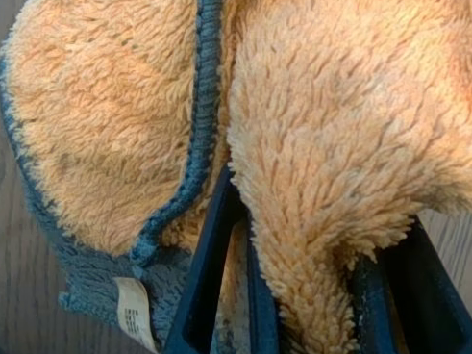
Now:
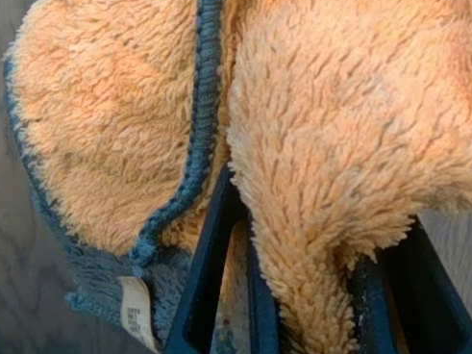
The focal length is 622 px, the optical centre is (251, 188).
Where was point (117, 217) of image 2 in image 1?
moved
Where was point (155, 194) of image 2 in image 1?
moved
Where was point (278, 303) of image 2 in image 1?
on the gripper
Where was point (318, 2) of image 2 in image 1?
moved
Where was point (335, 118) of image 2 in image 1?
moved
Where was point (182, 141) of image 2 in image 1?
moved
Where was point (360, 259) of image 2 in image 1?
on the gripper
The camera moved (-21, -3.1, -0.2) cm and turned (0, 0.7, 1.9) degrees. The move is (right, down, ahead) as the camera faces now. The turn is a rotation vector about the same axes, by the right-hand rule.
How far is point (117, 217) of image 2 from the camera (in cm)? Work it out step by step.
Same point in image 1: it moved, so can't triangulate
Estimated depth ~ 12.5 cm
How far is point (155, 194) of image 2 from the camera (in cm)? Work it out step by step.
Same point in image 1: it moved, so can't triangulate
Estimated depth ~ 12.1 cm
